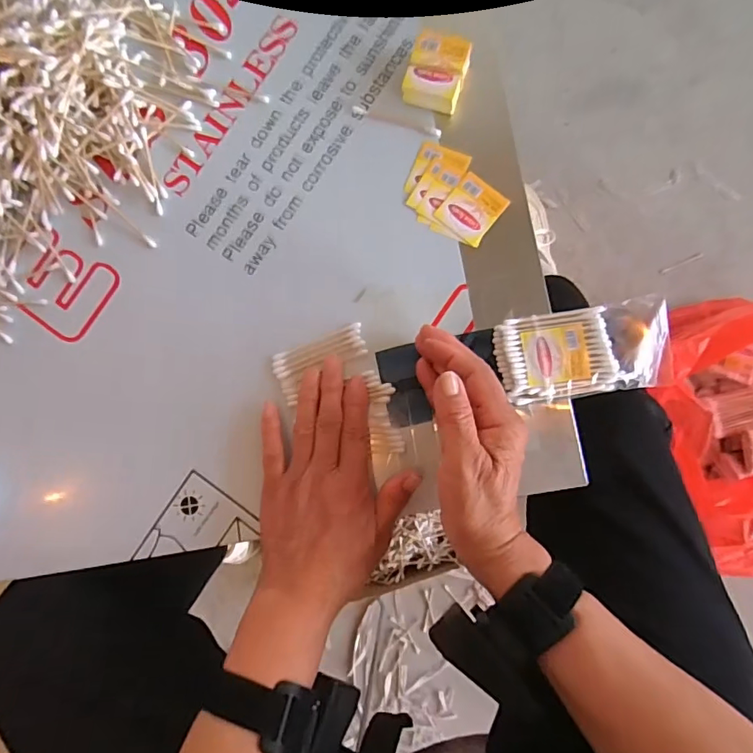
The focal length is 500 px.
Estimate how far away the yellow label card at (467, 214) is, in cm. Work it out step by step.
Endpoints: (488, 184), (449, 236)
Physical size ≈ 5.0 cm
Size in the image = sqrt((488 - 449)^2 + (236 - 184)^2) = 65 px
Depth = focal length * physical size / size in the image = 500 * 5.0 / 65 = 38.5 cm
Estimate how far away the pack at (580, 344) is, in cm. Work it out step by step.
Endpoints: (497, 365), (668, 335)
Physical size ≈ 12.6 cm
Size in the image = sqrt((668 - 497)^2 + (365 - 335)^2) = 174 px
Depth = focal length * physical size / size in the image = 500 * 12.6 / 174 = 36.2 cm
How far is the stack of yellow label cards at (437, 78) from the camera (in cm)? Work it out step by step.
Endpoints: (447, 34), (425, 109)
Physical size ≈ 5.9 cm
Size in the image = sqrt((447 - 425)^2 + (109 - 34)^2) = 78 px
Depth = focal length * physical size / size in the image = 500 * 5.9 / 78 = 37.8 cm
